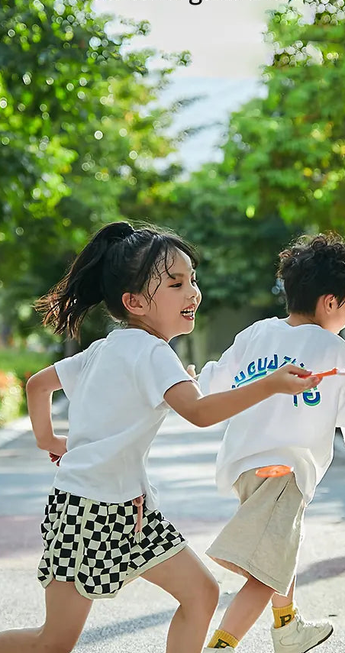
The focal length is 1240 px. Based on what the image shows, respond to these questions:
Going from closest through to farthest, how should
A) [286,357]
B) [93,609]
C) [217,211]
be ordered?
[286,357]
[93,609]
[217,211]

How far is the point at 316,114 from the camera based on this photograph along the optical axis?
59.7ft

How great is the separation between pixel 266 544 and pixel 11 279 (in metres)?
25.0

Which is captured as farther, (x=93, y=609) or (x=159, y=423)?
(x=93, y=609)

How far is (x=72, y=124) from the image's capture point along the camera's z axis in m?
14.9

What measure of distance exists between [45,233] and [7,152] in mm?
9859

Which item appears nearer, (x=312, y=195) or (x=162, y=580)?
(x=162, y=580)

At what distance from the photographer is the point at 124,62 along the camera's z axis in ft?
37.9

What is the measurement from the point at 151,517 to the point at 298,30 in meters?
11.7

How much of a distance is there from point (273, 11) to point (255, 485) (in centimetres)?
292

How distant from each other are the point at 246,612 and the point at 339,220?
17.1m

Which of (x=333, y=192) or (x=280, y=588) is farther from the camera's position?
(x=333, y=192)

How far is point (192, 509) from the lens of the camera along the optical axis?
9.46 meters

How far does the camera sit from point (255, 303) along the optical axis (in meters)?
33.2

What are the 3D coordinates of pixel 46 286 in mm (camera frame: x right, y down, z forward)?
(-3405, -1098, 33811)

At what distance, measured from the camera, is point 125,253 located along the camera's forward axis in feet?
11.6

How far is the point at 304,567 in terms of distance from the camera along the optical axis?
686 centimetres

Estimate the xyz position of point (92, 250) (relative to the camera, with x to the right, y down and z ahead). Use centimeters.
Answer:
(-23, -22, 360)

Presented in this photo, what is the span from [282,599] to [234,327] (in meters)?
31.6

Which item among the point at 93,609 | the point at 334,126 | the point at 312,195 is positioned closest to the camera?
the point at 93,609

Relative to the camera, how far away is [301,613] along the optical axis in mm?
5633

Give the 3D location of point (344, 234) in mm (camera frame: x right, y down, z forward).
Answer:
(2947, -1582, 21153)

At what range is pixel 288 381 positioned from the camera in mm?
3061
